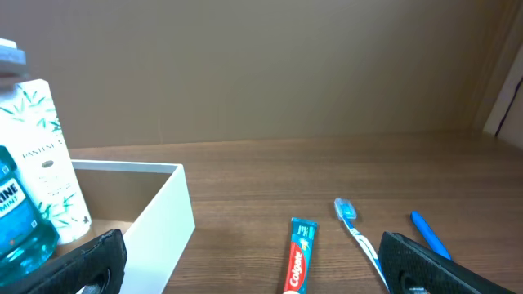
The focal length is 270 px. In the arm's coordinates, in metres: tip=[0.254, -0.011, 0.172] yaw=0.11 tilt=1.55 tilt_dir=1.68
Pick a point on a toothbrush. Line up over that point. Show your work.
Toothbrush: pixel (346, 211)
Going straight down, the gripper lands: below the image
Gap right in the image ~ 0.114 m
Gap up in the image ~ 0.227 m
Image right, in the arm's axes = (cos(yaw), sin(yaw)) = (cos(0.11), sin(0.11)) = (0.994, 0.110)
Image up, in the arm's axes = (-sin(yaw), cos(yaw)) = (-0.110, 0.994)
Move = gap right * image right + gap up * image up = 0.114 * (0.994, 0.110) + 0.227 * (-0.110, 0.994) = (0.088, 0.238) m
Target = tip + move = (0.254, -0.011) + (0.088, 0.238) = (0.342, 0.227) m
Length of the move = sqrt(0.088**2 + 0.238**2) = 0.254 m
Lined up before the move (within 0.02 m)? 0.254 >= 0.02, so no
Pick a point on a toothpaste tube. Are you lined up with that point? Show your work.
Toothpaste tube: pixel (304, 227)
Going straight down, the gripper lands: below the image
Gap right in the image ~ 0.051 m
Gap up in the image ~ 0.199 m
Image right, in the arm's axes = (cos(yaw), sin(yaw)) = (cos(0.11), sin(0.11)) = (0.994, 0.110)
Image up, in the arm's axes = (-sin(yaw), cos(yaw)) = (-0.110, 0.994)
Move = gap right * image right + gap up * image up = 0.051 * (0.994, 0.110) + 0.199 * (-0.110, 0.994) = (0.029, 0.203) m
Target = tip + move = (0.254, -0.011) + (0.029, 0.203) = (0.283, 0.192) m
Length of the move = sqrt(0.029**2 + 0.203**2) = 0.205 m
Lined up (within 0.02 m)? 0.205 >= 0.02, so no
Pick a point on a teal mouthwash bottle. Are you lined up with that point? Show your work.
Teal mouthwash bottle: pixel (28, 233)
Going straight down, the gripper lands: below the image
Gap right in the image ~ -0.235 m
Gap up in the image ~ 0.126 m
Image right, in the arm's axes = (cos(yaw), sin(yaw)) = (cos(0.11), sin(0.11)) = (0.994, 0.110)
Image up, in the arm's axes = (-sin(yaw), cos(yaw)) = (-0.110, 0.994)
Move = gap right * image right + gap up * image up = -0.235 * (0.994, 0.110) + 0.126 * (-0.110, 0.994) = (-0.247, 0.099) m
Target = tip + move = (0.254, -0.011) + (-0.247, 0.099) = (0.007, 0.088) m
Length of the move = sqrt((-0.247)**2 + 0.099**2) = 0.266 m
Lined up (within 0.02 m)? 0.266 >= 0.02, so no
